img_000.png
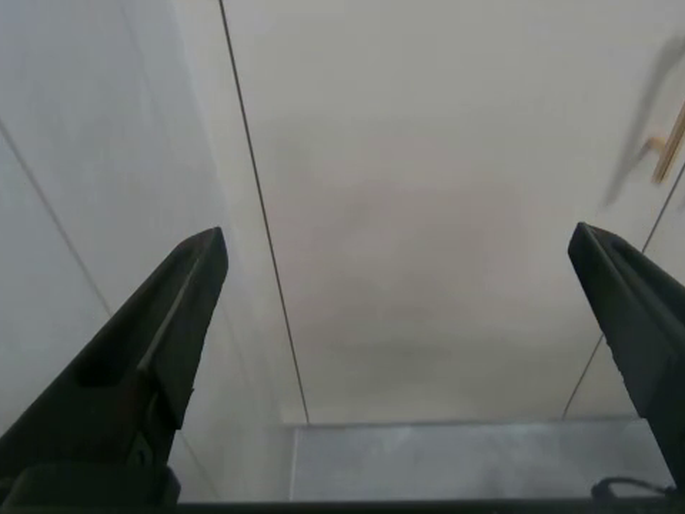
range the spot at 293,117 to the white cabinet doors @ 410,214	16.4 centimetres
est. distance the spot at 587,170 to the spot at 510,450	49.6 centimetres
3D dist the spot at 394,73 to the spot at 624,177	27.0 centimetres
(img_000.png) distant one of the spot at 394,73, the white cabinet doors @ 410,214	the white cabinet doors @ 410,214
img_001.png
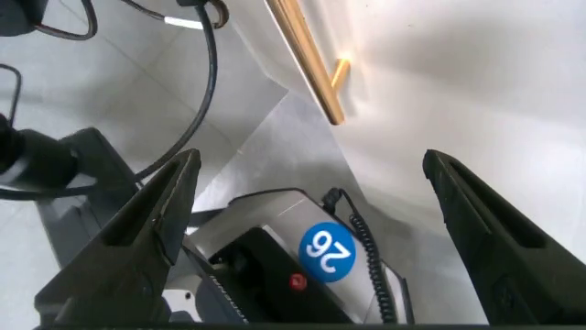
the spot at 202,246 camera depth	63.1 centimetres
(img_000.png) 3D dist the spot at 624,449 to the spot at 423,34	74.0 centimetres
